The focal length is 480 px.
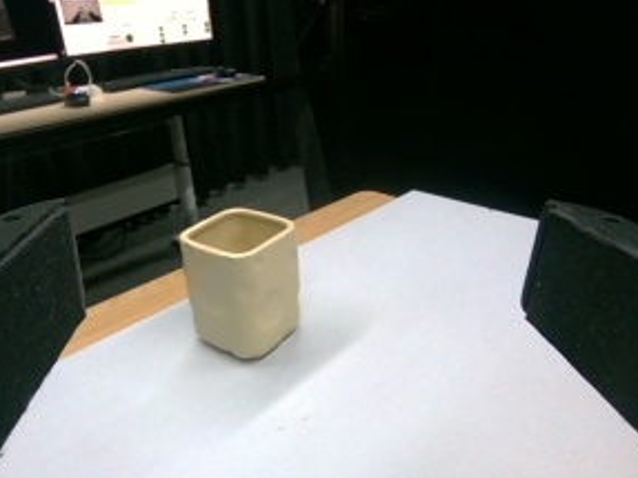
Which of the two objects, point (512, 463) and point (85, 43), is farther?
point (85, 43)

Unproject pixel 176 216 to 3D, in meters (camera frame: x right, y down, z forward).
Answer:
(-0.722, -0.113, 2.387)

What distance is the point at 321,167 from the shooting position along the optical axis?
1709 millimetres

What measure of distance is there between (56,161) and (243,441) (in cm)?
194.2

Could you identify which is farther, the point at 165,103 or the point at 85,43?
the point at 85,43

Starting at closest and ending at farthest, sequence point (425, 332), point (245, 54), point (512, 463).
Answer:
point (512, 463) → point (425, 332) → point (245, 54)

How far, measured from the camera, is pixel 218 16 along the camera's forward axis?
2.36 m

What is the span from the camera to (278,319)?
0.42m

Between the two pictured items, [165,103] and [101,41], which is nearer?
[165,103]

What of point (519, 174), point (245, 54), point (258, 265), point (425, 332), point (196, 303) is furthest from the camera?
point (245, 54)

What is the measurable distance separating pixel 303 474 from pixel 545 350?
23.7cm

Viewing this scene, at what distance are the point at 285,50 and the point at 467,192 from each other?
5.798 ft

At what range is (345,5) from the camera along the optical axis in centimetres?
148.0

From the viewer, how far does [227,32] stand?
242.1cm

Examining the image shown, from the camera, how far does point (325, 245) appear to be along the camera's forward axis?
62.4 cm

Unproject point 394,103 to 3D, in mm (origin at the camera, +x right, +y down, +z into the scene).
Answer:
(229, -418, 1520)

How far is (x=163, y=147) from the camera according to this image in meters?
2.28

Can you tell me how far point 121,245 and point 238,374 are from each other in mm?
1905

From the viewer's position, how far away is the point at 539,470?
1.056ft

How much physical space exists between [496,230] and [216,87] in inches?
40.99

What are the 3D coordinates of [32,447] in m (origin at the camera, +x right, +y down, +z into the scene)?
(-0.213, 0.156, 0.336)

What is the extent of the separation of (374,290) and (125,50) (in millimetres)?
1526

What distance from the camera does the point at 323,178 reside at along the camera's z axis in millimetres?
1718
